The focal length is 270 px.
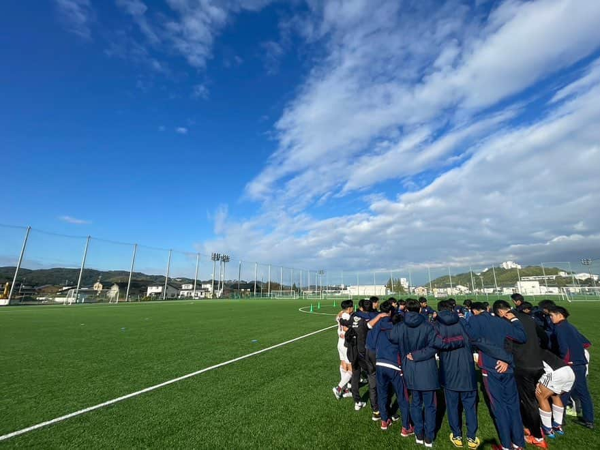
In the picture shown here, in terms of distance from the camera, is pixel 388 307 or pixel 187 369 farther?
pixel 187 369

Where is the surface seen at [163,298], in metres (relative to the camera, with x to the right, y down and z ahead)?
(-29.41, 16.32, 60.77)

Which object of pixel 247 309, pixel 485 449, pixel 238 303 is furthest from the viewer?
pixel 238 303

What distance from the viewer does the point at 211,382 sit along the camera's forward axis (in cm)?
639

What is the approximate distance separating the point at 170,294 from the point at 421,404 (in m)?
88.5

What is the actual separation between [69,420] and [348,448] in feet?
15.1

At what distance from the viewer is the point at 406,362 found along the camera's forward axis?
4.13 metres

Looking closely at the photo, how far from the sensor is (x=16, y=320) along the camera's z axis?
18394 mm

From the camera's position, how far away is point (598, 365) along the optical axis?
287 inches

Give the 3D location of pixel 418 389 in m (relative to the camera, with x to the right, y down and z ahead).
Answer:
(1.77, 2.46, 3.93)

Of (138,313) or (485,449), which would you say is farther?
(138,313)

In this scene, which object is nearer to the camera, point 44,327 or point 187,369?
point 187,369

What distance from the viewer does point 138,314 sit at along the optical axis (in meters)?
22.7

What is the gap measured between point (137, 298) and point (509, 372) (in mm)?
63162

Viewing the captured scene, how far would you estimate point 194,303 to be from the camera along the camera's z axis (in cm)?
4271

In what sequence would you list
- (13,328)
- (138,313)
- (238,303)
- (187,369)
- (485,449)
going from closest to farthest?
(485,449), (187,369), (13,328), (138,313), (238,303)

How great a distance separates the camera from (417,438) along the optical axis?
3.92 m

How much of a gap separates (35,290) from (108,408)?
89.0 metres

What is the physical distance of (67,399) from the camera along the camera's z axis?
556cm

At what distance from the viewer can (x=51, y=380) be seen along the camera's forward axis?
21.9ft

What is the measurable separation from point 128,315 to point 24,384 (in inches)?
692

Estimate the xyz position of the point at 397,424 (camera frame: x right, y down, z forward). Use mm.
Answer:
(1700, 3471, 4600)

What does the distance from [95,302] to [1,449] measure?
51.3 metres
